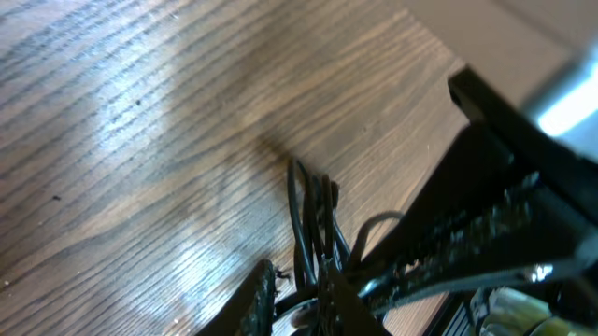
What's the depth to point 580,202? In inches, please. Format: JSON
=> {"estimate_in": 3.1}
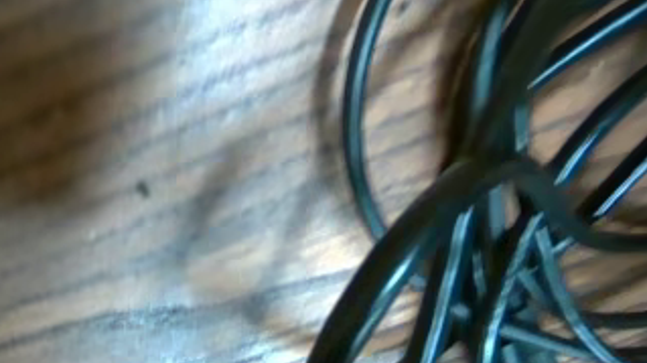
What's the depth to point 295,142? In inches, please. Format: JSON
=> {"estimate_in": 5.0}
